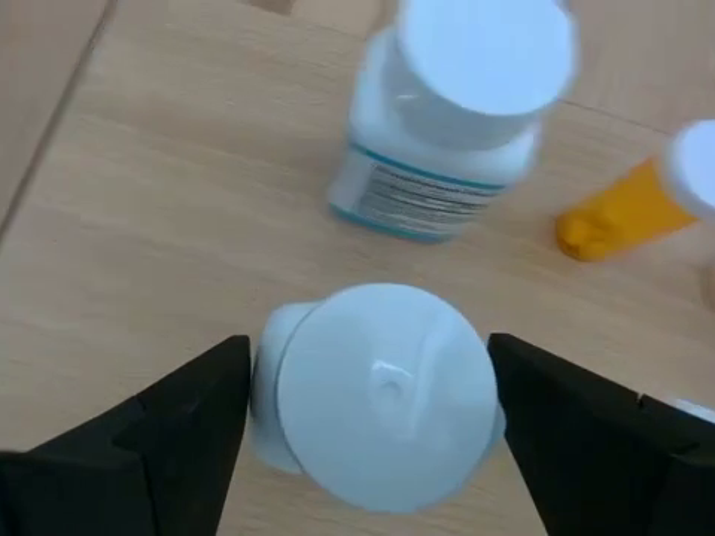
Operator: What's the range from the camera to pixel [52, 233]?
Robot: 16.0 cm
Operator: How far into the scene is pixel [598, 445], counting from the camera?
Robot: 7.2 cm
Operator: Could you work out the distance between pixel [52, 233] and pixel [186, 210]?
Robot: 4.7 cm
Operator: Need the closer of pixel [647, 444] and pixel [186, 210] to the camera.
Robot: Pixel [647, 444]
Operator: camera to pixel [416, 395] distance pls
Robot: 8.3 cm
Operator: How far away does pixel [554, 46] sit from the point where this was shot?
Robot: 10.7 cm
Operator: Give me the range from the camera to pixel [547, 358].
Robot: 9.4 cm
